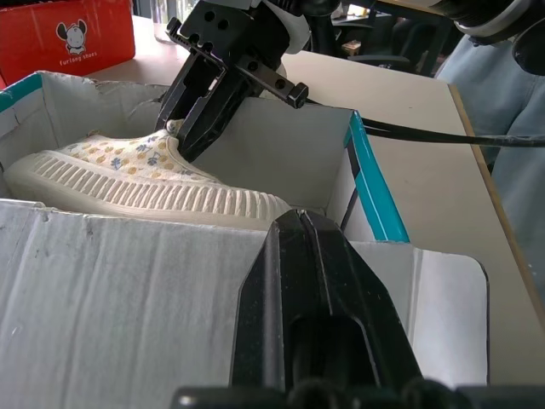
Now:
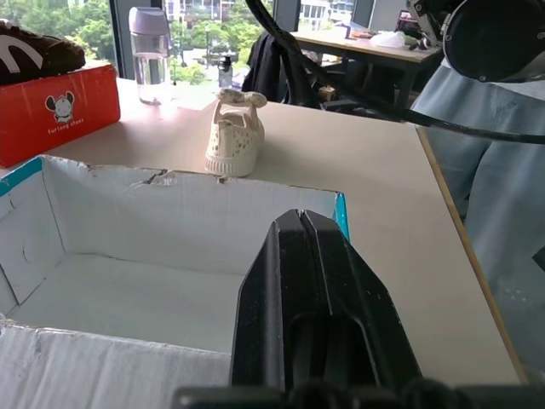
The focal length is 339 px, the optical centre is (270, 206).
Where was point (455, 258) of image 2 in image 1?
[482, 213]
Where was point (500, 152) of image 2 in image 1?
[535, 116]
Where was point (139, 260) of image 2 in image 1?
hidden
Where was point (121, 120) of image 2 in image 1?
[136, 58]
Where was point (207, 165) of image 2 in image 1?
hidden
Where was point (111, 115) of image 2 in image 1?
[125, 51]
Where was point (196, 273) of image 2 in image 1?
hidden
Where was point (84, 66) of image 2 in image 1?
out of view
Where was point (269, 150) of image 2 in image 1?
hidden
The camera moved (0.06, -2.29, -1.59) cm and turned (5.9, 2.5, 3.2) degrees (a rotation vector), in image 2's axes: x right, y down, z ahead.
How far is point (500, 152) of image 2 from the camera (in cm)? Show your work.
Same point in image 1: (535, 116)
Lens distortion: too large to triangulate
Estimated depth ≈ 68.0 cm
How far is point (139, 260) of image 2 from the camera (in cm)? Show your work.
Same point in image 1: hidden, so can't triangulate
Estimated depth ≈ 26.6 cm
